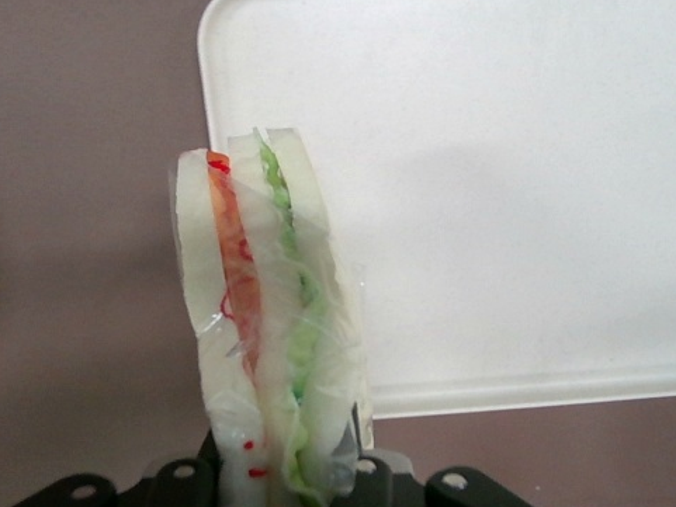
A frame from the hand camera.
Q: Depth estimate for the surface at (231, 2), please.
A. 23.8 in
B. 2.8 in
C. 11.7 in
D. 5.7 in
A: C
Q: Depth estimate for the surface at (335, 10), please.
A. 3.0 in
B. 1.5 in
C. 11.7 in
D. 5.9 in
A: C
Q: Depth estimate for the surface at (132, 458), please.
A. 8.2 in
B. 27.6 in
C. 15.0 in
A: C
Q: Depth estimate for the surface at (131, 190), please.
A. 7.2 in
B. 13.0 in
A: B
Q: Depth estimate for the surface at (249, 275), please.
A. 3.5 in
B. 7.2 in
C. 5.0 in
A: C
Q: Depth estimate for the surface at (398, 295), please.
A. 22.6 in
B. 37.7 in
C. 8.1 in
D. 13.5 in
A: D
